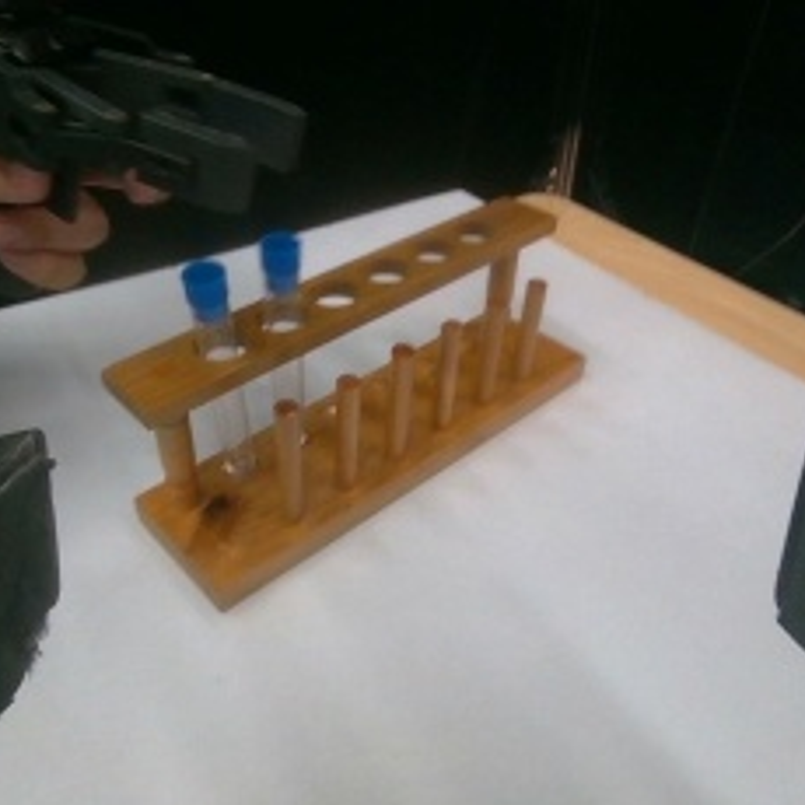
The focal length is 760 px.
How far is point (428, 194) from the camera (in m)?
1.51
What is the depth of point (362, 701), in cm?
27.2
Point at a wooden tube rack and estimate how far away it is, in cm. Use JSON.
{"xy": [351, 446], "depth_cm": 32.0}
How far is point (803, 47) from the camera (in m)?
1.23
